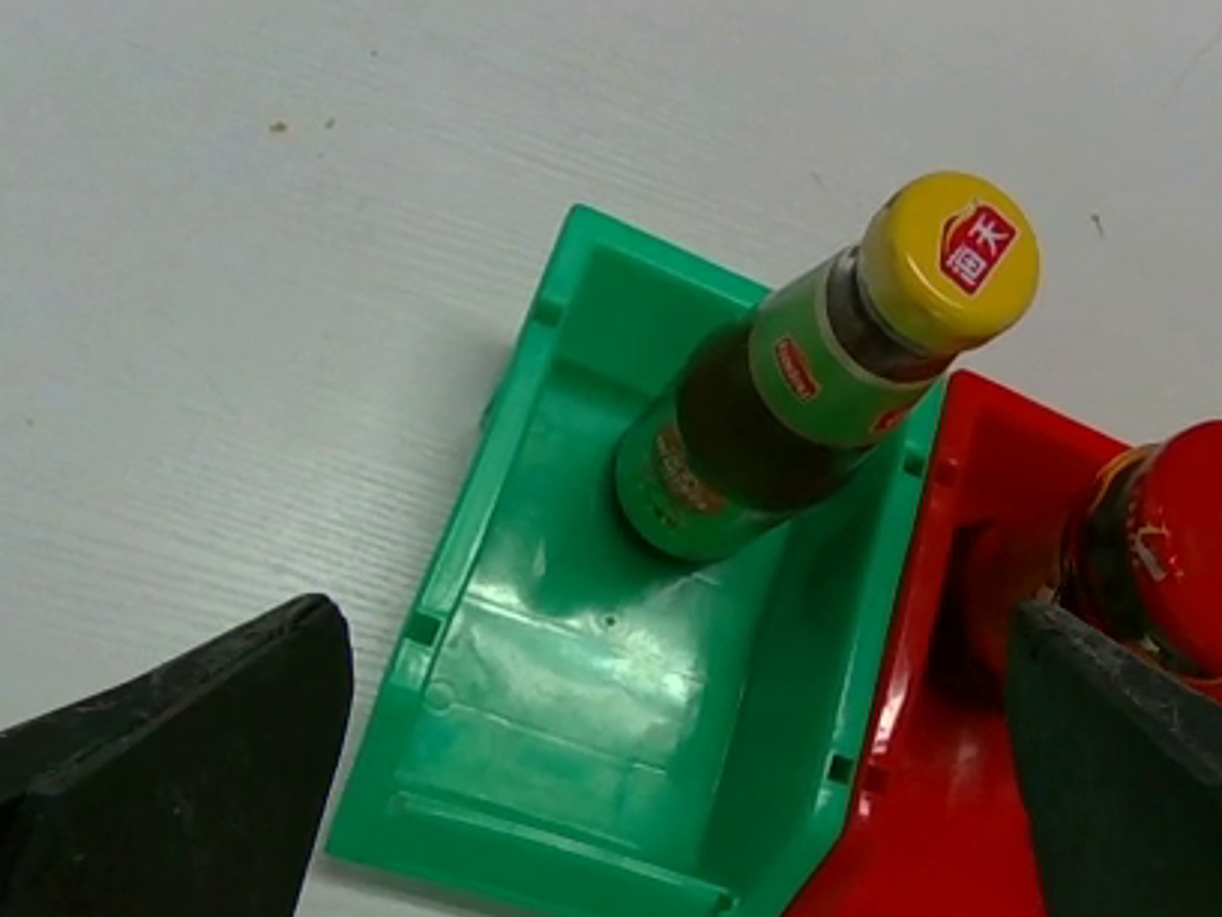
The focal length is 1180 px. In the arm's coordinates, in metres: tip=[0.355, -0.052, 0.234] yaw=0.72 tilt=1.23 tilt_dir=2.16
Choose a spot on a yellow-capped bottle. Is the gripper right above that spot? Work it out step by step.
Yellow-capped bottle: pixel (792, 391)
Where the gripper would land: (442, 771)
Gap right in the image ≈ 0.052 m
Gap up in the image ≈ 0.071 m
Image right, in the arm's axes = (cos(yaw), sin(yaw)) = (cos(0.72), sin(0.72)) = (0.752, 0.659)
Image up, in the arm's axes = (-sin(yaw), cos(yaw)) = (-0.659, 0.752)
Move = gap right * image right + gap up * image up = 0.052 * (0.752, 0.659) + 0.071 * (-0.659, 0.752) = (-0.008, 0.088) m
New position = tip + move = (0.355, -0.052) + (-0.008, 0.088) = (0.347, 0.036) m
Distance to move = sqrt((-0.008)^2 + 0.088^2) = 0.088 m
Lined up (within 0.02 m)? 0.088 >= 0.02, so no
